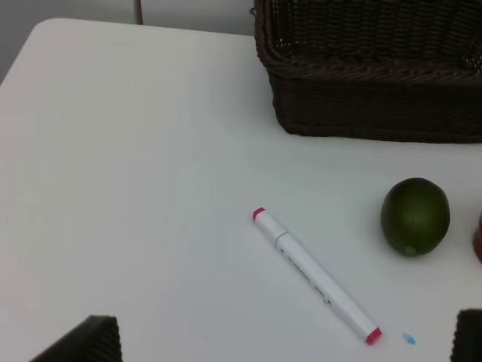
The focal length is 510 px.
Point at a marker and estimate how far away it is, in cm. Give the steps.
Location: (314, 275)
Edge pixels: (254, 211), (376, 340)
Size in pixels = sqrt((376 - 254)^2 + (340 - 211)^2) = 178 px
Actual size: about 16.0 cm
Distance = focal length * actual size / size in pixels = 510 * 16.0 / 178 = 45.8 cm
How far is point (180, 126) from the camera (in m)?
0.557
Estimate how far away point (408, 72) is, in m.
0.465
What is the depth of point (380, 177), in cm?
54.3
